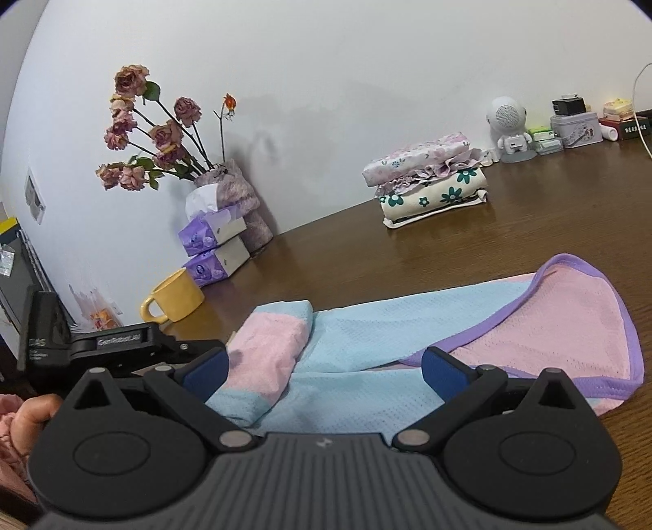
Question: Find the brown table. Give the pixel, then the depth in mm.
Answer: column 530, row 228, 277 millimeters

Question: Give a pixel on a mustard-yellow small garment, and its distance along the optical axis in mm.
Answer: This image doesn't seem to have a mustard-yellow small garment in it.

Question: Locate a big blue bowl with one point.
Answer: I can't answer that: there isn't a big blue bowl in the photo.

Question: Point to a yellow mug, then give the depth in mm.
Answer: column 175, row 301, 554 millimeters

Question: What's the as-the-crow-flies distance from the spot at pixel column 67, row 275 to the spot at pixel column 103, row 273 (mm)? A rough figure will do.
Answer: approx. 719 millimeters

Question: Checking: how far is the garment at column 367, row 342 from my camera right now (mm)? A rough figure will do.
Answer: approx. 245 millimeters

